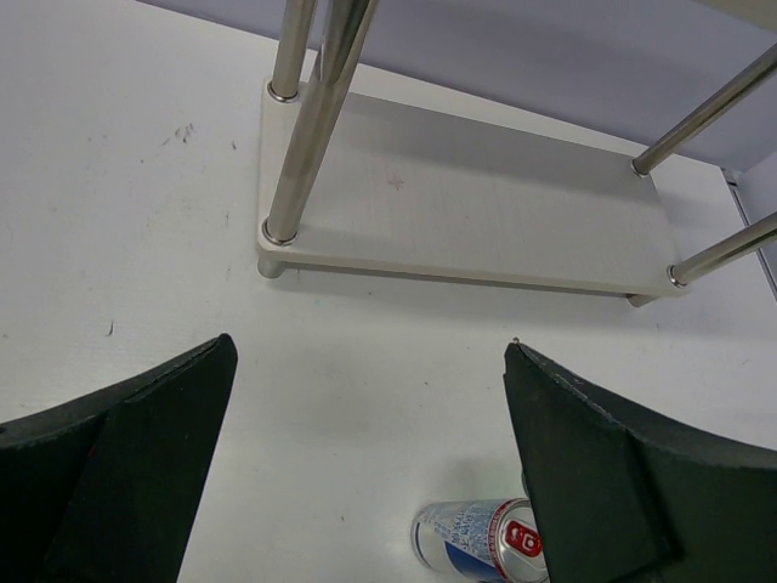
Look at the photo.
(1) how much left or right till im lined up with the blue-and-silver can at [476, 539]
In cm, please.
Solution: 6.4 centimetres right, more or less.
(2) How far into the scene is the blue-and-silver can at [476, 539], counting from the camera, in cm?
Solution: 30.5 centimetres, roughly.
